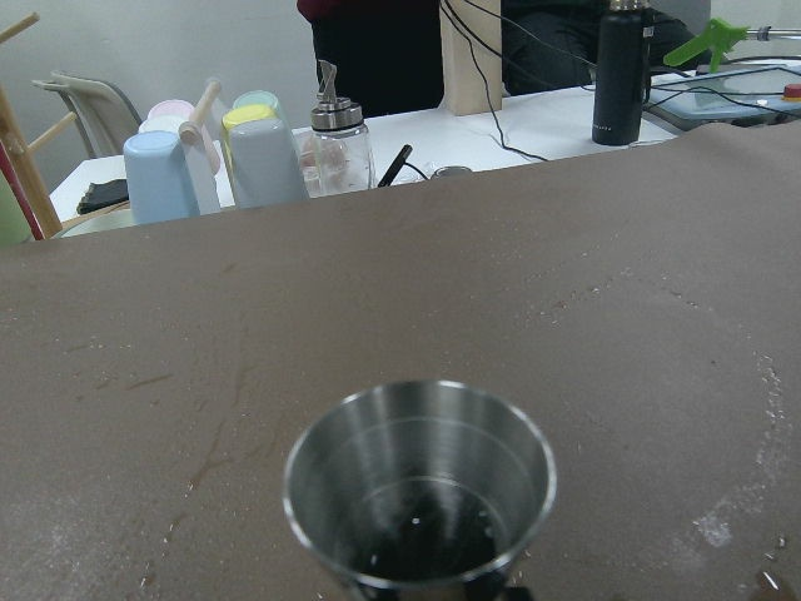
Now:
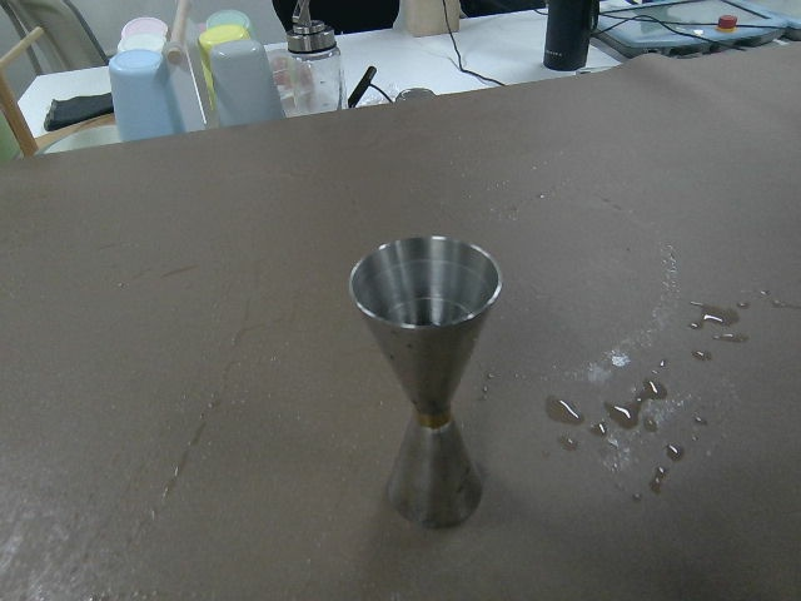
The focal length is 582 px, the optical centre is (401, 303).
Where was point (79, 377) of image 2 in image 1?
out of view
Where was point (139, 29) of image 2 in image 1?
[165, 111]
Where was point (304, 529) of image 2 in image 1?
out of view
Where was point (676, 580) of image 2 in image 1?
out of view
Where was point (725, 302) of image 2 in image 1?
out of view
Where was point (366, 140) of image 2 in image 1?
[388, 223]
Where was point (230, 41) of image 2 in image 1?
[252, 121]
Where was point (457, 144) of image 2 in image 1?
[493, 227]
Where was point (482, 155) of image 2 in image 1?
[522, 240]
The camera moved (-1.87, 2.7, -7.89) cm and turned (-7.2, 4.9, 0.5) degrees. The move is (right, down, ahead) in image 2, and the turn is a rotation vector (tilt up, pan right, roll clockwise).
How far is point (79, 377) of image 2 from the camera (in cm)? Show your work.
Match in image 1: out of view, so can't triangulate
Depth ≈ 32.8 cm
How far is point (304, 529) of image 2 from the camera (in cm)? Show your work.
Match in image 1: out of view, so can't triangulate
Depth ≈ 25.2 cm
